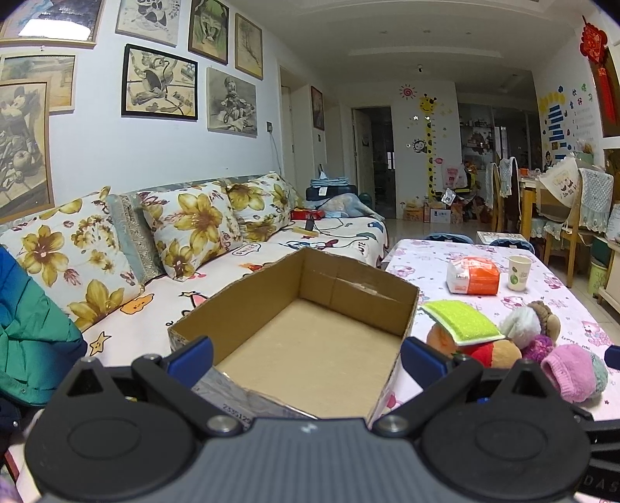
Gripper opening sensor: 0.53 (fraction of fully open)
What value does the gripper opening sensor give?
0.53 of fully open
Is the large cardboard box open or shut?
The cardboard box is open.
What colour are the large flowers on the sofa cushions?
Yellow-gold
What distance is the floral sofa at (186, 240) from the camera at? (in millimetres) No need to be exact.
About 958 millimeters.
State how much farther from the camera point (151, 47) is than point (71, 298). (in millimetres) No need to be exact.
About 361 millimeters.
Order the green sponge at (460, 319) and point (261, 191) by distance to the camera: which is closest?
The green sponge at (460, 319).
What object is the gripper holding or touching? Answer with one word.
Box
